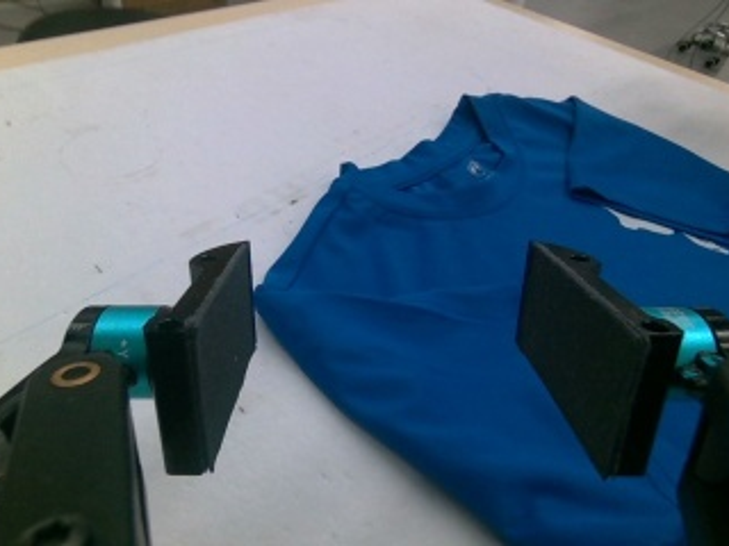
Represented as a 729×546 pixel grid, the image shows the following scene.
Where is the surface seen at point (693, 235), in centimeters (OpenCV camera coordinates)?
(18.1, -2.1, 27.8)

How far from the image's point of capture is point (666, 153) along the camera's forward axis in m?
0.326

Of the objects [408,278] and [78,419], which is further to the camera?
[408,278]

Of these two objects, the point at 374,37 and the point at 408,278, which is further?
the point at 374,37

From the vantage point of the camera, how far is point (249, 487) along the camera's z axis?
0.147 meters

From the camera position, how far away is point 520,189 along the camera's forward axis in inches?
11.10

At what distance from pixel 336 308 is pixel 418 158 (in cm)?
13.7

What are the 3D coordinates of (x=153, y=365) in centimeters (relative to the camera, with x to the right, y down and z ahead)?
(-3.2, 1.4, 7.3)

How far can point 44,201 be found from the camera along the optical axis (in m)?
0.220

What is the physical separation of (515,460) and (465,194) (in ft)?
0.480

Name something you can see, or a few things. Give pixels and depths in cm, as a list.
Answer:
- collar label (477,171): 28.4 cm

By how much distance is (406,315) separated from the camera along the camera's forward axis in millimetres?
196

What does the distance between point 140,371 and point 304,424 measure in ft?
0.314

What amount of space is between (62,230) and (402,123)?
0.684ft

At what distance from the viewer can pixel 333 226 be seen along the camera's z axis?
0.750 feet

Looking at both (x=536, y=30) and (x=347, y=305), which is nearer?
(x=347, y=305)

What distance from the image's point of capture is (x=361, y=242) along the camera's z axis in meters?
0.228

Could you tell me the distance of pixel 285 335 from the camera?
0.180m
